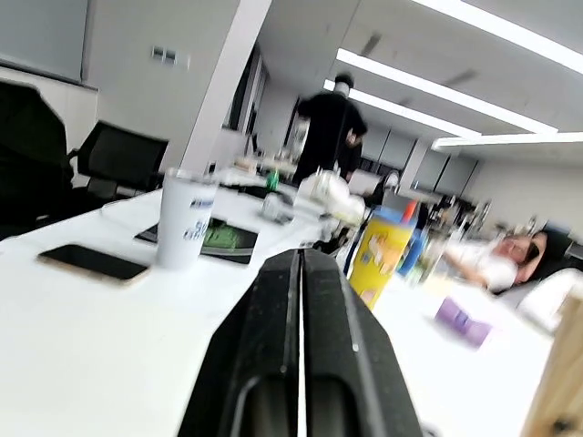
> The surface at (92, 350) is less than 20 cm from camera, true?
No
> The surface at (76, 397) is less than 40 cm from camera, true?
Yes
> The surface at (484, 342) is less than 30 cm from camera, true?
No
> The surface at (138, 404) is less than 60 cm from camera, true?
Yes
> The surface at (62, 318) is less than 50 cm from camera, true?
Yes
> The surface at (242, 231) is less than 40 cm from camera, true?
No
